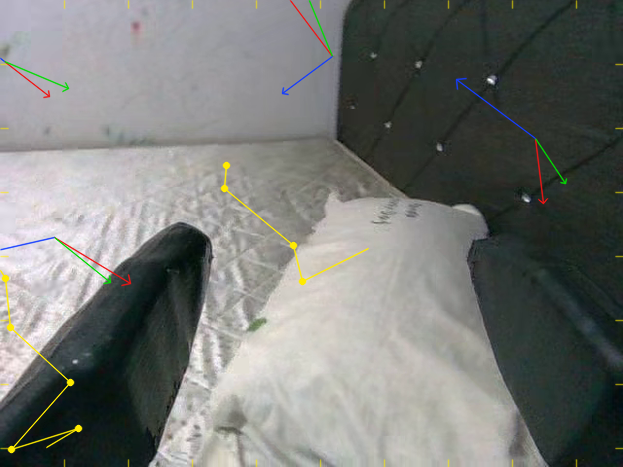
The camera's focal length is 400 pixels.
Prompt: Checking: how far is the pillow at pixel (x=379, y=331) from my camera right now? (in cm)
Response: 43.0 centimeters

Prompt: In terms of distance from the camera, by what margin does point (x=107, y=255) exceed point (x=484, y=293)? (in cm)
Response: 70.4 centimeters

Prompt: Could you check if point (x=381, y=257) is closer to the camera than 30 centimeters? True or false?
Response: False

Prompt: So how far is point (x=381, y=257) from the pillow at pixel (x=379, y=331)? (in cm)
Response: 13.2 centimeters

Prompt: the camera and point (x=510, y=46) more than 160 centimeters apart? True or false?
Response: False

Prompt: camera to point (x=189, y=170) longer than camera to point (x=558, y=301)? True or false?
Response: True

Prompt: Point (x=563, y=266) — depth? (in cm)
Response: 7.8 centimeters

